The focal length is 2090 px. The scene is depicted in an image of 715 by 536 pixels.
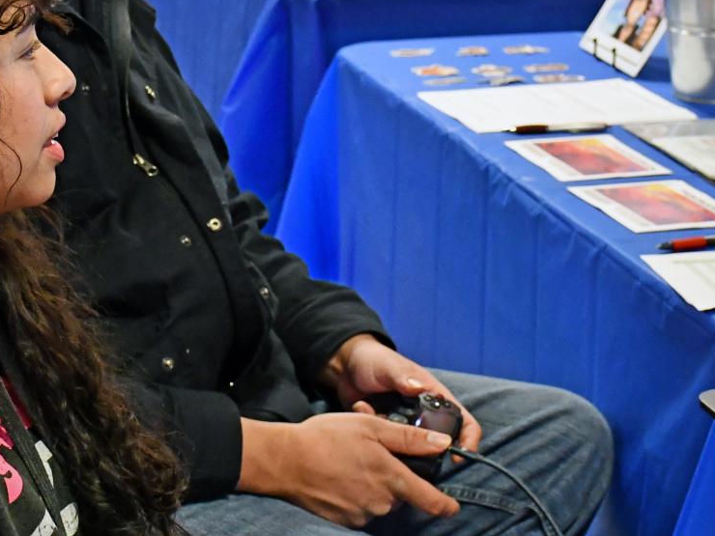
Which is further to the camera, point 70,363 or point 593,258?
point 593,258

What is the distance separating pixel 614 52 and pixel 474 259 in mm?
511

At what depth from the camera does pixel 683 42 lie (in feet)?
8.39

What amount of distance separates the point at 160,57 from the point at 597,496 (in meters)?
0.62

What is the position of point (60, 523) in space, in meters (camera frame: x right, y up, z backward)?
(-0.19, -0.17, -1.37)

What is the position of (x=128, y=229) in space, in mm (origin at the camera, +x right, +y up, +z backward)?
(-211, 36, -1939)

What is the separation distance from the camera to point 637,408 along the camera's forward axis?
2057 mm

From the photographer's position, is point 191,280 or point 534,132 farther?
point 534,132

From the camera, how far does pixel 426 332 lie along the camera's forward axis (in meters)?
2.63

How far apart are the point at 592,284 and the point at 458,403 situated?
0.59ft

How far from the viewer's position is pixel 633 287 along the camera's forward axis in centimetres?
200

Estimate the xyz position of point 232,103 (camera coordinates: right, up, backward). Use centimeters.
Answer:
(-19, 25, -321)

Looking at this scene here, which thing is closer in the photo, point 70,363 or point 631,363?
point 70,363

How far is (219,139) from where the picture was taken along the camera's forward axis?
218 cm

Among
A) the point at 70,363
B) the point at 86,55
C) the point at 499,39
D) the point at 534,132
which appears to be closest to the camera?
the point at 70,363

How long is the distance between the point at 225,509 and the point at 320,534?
0.09 metres

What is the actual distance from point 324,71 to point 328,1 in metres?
0.11

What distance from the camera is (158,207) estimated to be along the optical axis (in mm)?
1955

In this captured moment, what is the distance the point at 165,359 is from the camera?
6.37 feet

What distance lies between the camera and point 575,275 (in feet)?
7.01

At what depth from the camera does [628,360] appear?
205 centimetres

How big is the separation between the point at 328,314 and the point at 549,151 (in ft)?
1.19

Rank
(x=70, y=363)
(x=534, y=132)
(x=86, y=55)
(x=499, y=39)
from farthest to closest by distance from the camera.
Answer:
(x=499, y=39)
(x=534, y=132)
(x=86, y=55)
(x=70, y=363)
